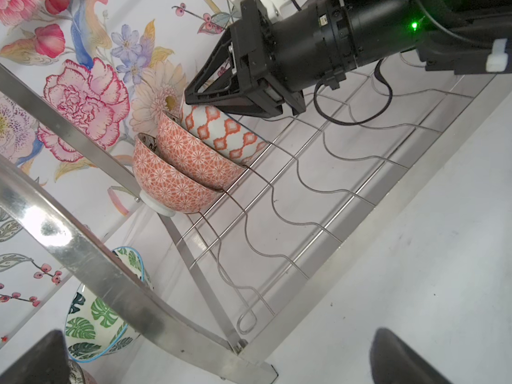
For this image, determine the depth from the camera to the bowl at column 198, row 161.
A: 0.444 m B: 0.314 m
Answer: B
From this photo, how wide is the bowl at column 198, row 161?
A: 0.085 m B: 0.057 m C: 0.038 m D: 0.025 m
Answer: C
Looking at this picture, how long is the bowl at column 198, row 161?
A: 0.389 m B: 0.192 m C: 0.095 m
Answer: C
